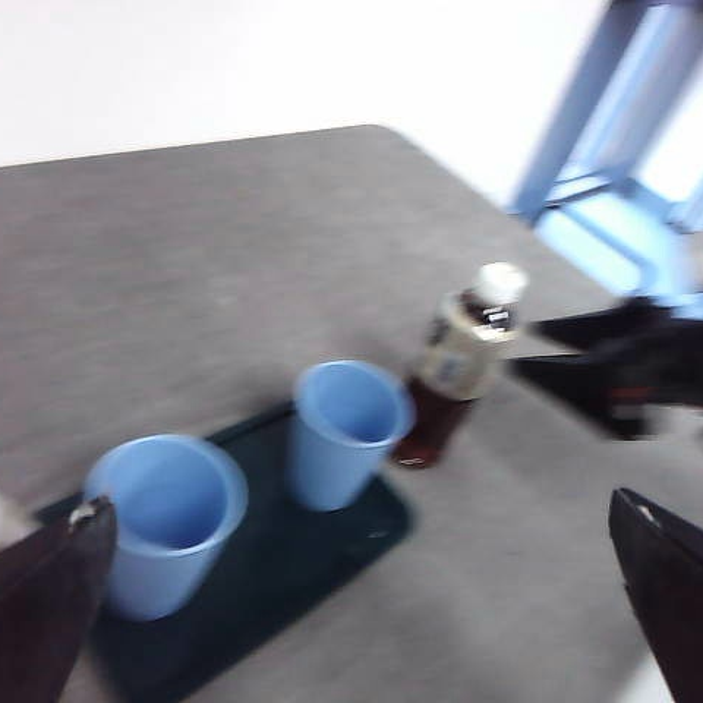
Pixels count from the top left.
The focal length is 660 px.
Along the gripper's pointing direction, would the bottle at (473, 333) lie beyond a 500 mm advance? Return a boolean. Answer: False
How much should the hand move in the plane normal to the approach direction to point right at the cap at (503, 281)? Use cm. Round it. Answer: Right 11 cm, down 6 cm
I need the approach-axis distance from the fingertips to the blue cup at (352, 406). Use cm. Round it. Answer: 40 cm
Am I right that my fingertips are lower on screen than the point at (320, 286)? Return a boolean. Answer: True
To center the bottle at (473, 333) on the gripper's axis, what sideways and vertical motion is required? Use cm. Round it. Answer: Right 8 cm, down 10 cm
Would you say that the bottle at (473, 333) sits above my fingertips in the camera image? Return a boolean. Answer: True
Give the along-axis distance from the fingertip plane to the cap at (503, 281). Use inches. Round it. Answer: 16 in
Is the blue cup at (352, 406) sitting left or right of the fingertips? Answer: Left
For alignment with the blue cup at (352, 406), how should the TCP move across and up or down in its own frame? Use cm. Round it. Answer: Left 1 cm, down 17 cm
